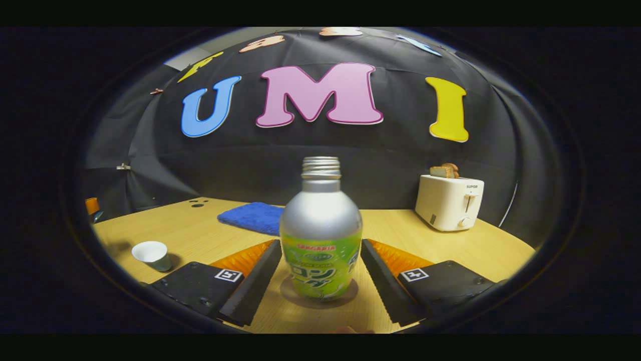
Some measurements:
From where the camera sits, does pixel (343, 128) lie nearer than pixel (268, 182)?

Yes.

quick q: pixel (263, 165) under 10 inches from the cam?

No.

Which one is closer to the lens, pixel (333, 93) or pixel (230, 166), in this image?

Pixel (333, 93) is the nearer one.

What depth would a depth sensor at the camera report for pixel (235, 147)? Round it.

About 19 inches from the camera.

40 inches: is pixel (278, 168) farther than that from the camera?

No.

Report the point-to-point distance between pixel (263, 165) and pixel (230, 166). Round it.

About 5 inches.

